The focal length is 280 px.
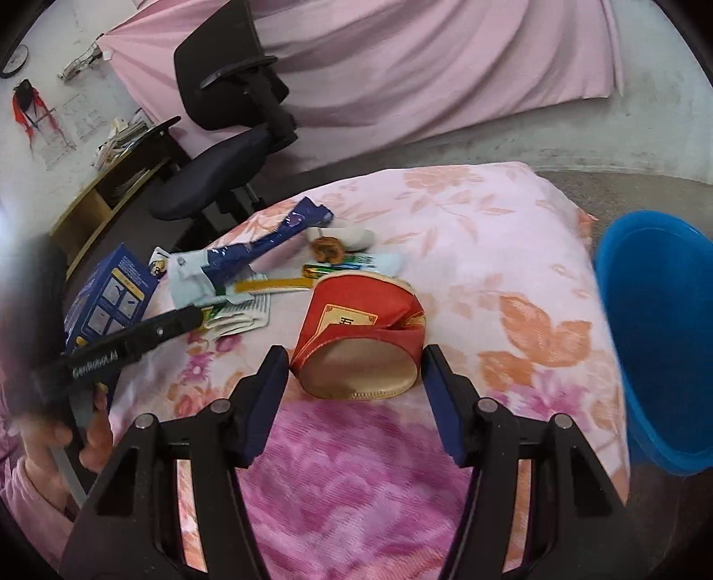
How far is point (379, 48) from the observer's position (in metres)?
0.60

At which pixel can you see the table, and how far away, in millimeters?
[512,249], 151 millimeters

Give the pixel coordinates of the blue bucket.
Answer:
[659, 343]

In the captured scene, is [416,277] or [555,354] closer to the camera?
[555,354]

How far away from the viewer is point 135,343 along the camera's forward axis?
10.8cm

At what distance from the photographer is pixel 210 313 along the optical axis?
17.9cm

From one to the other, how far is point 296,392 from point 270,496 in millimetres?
56

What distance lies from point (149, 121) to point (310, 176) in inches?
30.93

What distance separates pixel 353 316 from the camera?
126 millimetres

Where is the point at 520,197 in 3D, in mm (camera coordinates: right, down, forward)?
(131, -67, 176)

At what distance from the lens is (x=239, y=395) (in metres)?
0.08

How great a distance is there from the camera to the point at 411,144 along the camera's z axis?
2.959 feet

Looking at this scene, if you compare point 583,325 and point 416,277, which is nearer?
point 583,325

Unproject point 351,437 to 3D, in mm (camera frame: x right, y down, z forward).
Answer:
(0, 66, 105)

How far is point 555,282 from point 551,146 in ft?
3.43

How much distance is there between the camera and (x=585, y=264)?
0.13 m

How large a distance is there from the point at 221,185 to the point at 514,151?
0.99 meters

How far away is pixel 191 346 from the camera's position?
181 millimetres

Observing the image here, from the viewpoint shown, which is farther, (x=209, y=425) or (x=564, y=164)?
(x=564, y=164)

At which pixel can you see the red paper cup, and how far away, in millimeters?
(361, 338), 102 millimeters
